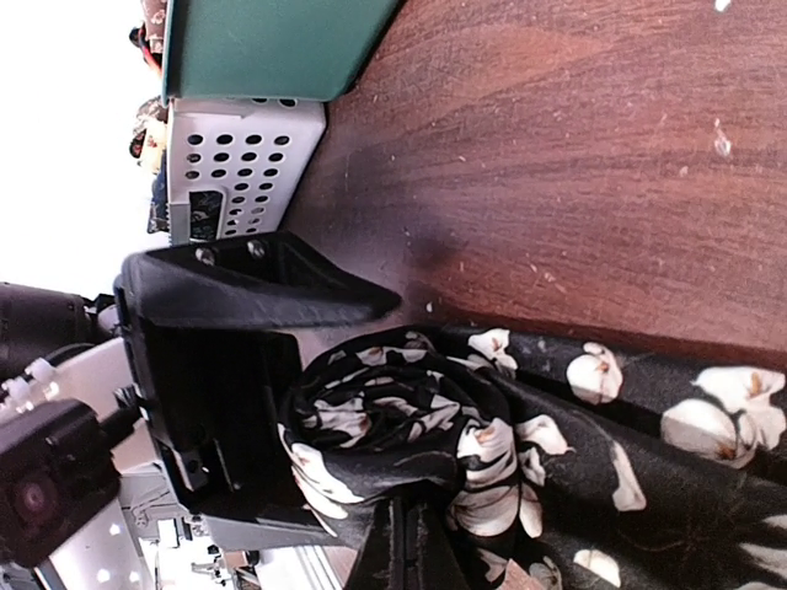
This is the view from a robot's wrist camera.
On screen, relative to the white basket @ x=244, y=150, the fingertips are lower.
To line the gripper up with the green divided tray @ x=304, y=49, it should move 4.0 centimeters to the left and 11.8 centimeters up.
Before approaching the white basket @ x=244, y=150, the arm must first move 8.6 centimeters to the left and 7.5 centimeters up.
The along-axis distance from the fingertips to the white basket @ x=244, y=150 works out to 15.5 centimeters.
